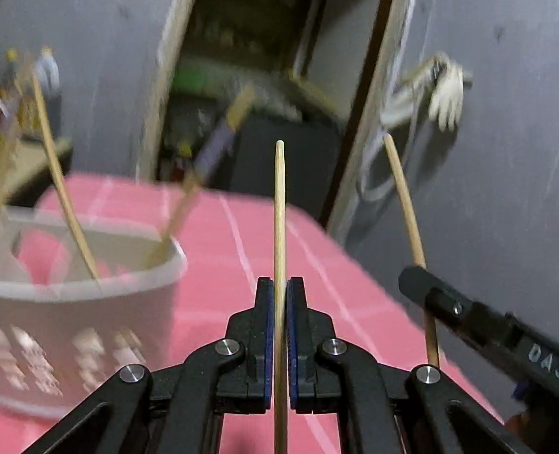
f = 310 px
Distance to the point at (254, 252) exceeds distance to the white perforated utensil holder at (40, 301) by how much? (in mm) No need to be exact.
323

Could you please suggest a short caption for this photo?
Thin sticks above a pink surface

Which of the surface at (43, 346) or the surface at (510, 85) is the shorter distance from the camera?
surface at (43, 346)

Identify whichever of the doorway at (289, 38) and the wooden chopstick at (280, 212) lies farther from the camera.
doorway

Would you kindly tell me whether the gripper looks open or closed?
The gripper looks closed, with its dark fingers together in the middle.

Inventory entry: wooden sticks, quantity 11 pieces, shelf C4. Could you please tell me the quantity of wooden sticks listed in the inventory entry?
The entry lists 11 pieces.

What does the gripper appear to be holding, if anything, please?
A thin wooden stick

